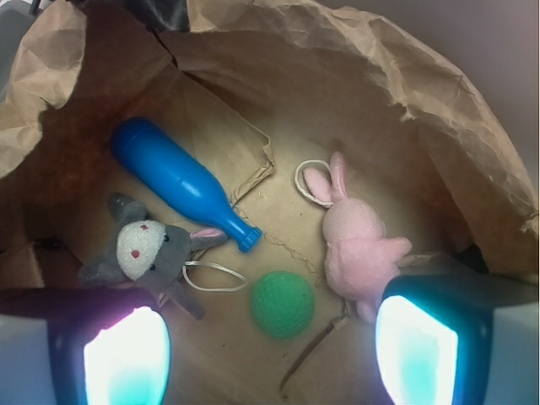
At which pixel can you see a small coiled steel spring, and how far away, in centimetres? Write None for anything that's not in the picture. None
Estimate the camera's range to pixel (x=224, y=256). 17.5 cm
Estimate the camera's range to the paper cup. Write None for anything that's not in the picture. None
